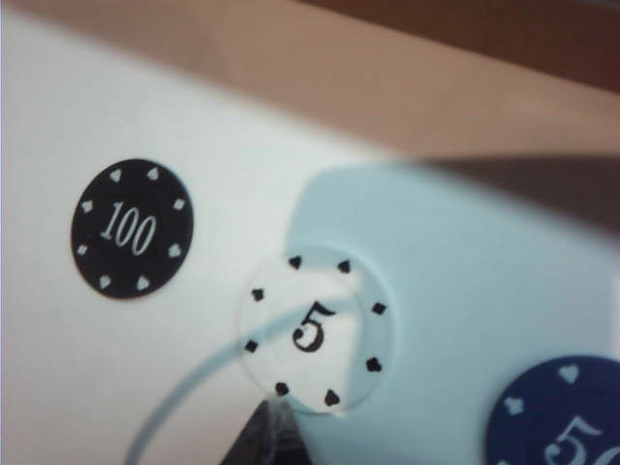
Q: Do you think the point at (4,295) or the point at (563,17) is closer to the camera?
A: The point at (563,17).
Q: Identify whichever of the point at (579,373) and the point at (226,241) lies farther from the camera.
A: The point at (226,241).
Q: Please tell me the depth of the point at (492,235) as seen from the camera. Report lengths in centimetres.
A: About 9.6 cm.
